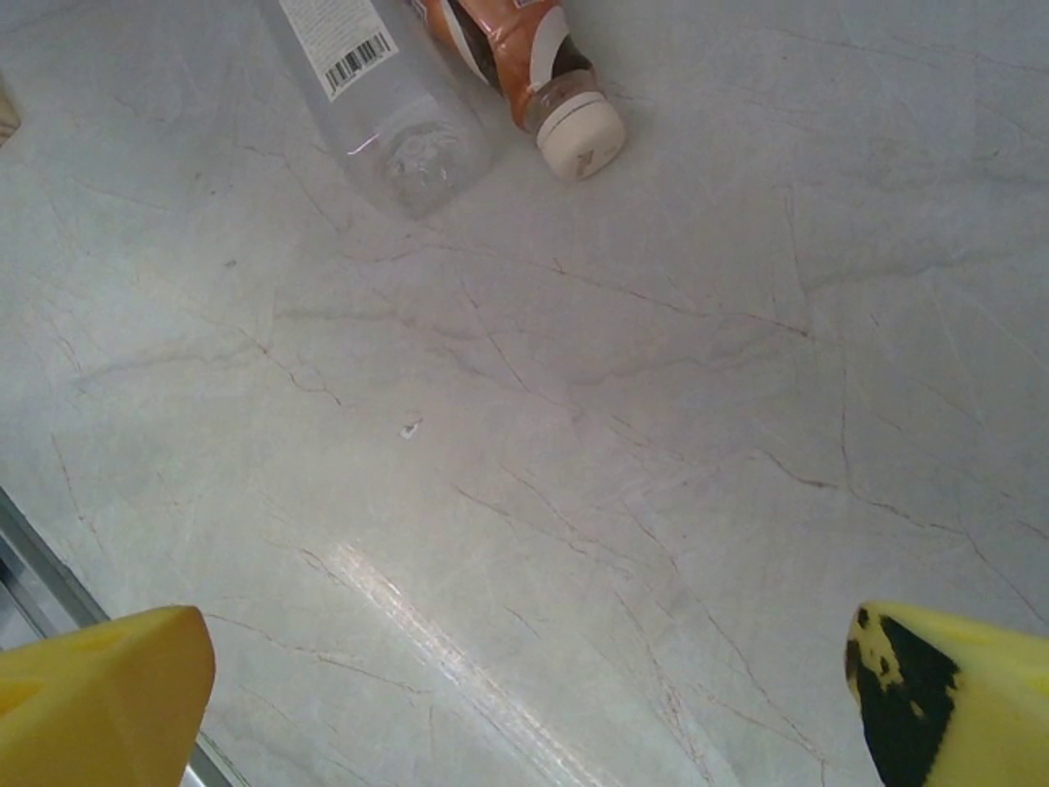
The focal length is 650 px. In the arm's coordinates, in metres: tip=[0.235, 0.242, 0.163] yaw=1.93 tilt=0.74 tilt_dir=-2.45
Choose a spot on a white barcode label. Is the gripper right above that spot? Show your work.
White barcode label: pixel (345, 36)
Spot straight below the gripper: (644, 582)
Error right in the image ~ -0.097 m
Error up in the image ~ 0.206 m
Image right, in the arm's axes = (cos(yaw), sin(yaw)) = (cos(1.93), sin(1.93)) = (-0.352, 0.936)
Image up, in the arm's axes = (-sin(yaw), cos(yaw)) = (-0.936, -0.352)
Move = error right * image right + error up * image up = -0.097 * (-0.352, 0.936) + 0.206 * (-0.936, -0.352) = (-0.159, -0.163) m
Goal = tip + move = (0.235, 0.242) + (-0.159, -0.163) = (0.076, 0.079) m
Length of the move = sqrt((-0.159)**2 + (-0.163)**2) = 0.228 m
Lined up (within 0.02 m)? 0.228 >= 0.02, so no
